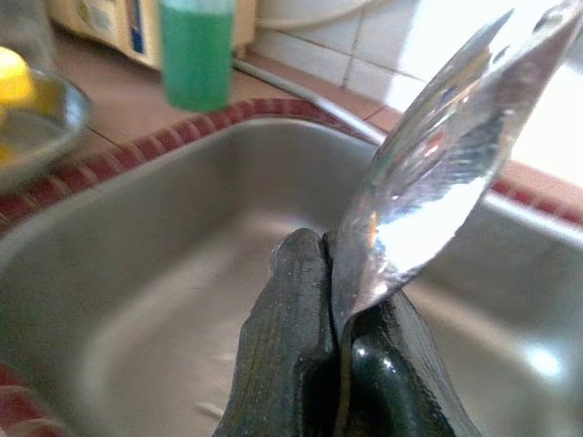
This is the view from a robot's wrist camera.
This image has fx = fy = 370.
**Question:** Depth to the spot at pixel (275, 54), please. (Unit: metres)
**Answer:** 0.447 metres

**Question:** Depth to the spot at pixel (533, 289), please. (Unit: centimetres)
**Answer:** 31.3 centimetres

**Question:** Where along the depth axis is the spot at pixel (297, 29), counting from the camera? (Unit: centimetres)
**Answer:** 41.8 centimetres

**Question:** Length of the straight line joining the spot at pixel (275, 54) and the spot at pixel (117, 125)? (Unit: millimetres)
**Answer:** 237 millimetres

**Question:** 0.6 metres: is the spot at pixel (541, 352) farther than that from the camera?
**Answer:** No

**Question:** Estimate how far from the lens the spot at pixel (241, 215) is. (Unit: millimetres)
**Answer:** 401 millimetres

